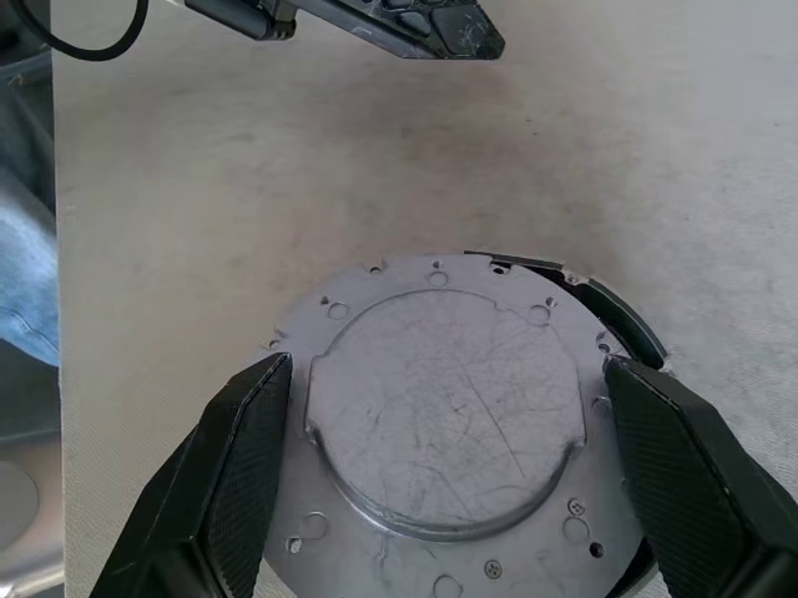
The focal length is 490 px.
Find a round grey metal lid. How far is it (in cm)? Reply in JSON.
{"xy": [453, 466], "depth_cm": 8.8}
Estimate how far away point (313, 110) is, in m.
0.232
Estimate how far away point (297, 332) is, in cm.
11.1
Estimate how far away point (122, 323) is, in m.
0.175
